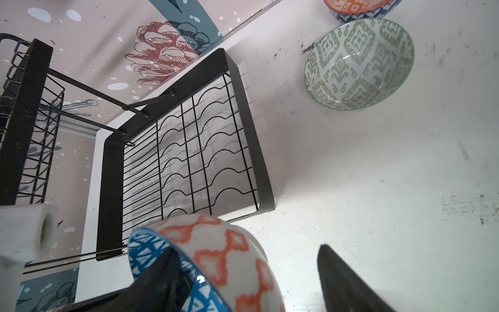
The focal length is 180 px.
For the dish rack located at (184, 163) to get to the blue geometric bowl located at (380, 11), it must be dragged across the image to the right.
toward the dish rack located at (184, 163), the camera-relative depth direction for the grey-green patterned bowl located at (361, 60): farther
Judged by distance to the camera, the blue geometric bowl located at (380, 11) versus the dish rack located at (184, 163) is closer.
